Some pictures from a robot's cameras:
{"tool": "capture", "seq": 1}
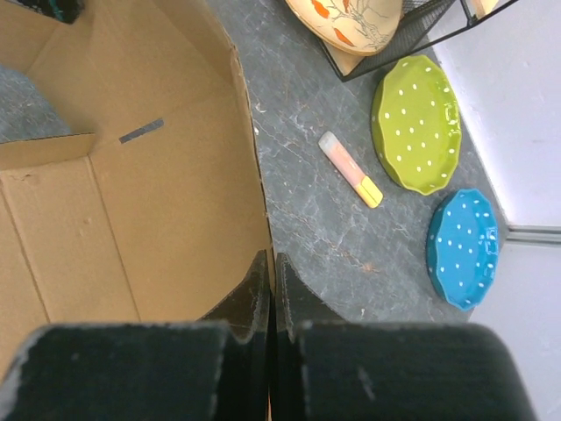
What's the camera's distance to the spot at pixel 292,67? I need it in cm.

The spot at pixel 292,67 sits about 37.6cm away.

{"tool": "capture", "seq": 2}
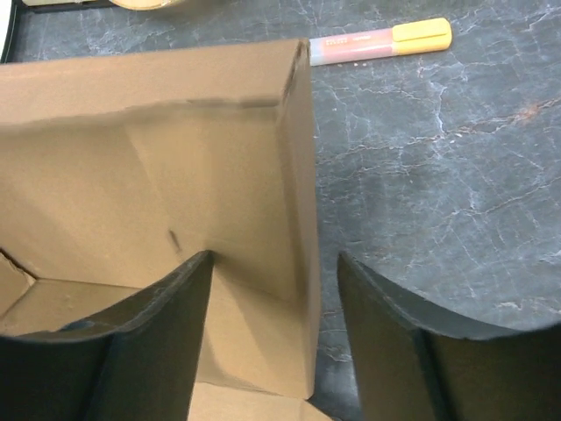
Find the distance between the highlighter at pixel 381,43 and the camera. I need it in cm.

Approximately 27.2cm.

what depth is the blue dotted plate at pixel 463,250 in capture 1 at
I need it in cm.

Roughly 56.8cm from the viewpoint.

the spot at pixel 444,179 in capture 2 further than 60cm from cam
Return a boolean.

false

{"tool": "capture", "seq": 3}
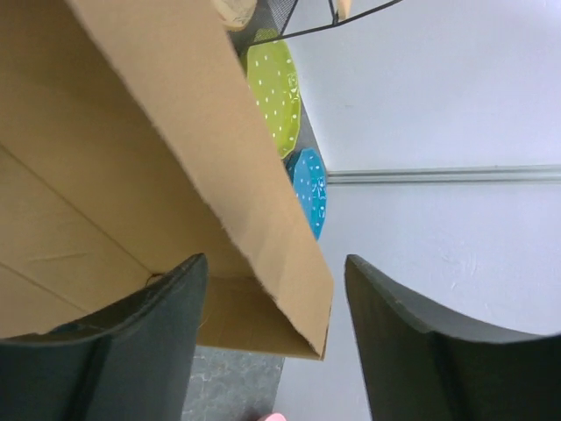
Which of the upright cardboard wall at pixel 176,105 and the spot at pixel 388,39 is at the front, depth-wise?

The upright cardboard wall at pixel 176,105 sits closer.

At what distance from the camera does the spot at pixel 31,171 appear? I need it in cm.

About 22.9cm.

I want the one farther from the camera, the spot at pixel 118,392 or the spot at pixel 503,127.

The spot at pixel 503,127.

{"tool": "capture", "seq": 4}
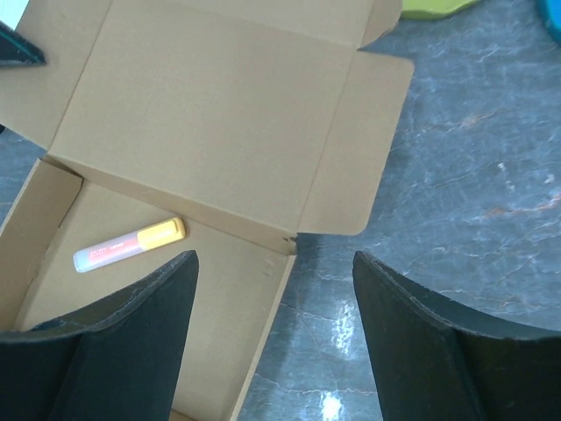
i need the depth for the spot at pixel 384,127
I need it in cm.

The depth is 28.6cm.

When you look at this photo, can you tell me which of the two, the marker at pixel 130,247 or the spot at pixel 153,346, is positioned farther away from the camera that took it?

The marker at pixel 130,247 is further away.

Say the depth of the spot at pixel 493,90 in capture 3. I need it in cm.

Its depth is about 60.5cm.

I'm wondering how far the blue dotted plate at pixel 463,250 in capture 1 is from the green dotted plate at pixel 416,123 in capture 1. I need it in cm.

About 23.5cm.

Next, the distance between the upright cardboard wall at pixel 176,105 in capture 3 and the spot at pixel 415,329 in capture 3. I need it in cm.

I get 9.1cm.

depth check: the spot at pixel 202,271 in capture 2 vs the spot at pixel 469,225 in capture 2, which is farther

The spot at pixel 469,225 in capture 2 is more distant.

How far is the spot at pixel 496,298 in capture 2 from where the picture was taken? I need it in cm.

It's roughly 22.5cm from the lens.

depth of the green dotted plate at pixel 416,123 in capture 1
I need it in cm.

Around 49.0cm.

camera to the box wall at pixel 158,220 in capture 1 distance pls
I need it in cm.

Approximately 21.6cm.

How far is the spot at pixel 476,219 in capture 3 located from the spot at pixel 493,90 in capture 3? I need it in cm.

It's about 25.8cm.

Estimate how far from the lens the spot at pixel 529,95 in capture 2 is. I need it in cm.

I'd estimate 25.3cm.

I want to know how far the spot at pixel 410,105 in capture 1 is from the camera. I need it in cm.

Around 48.1cm.

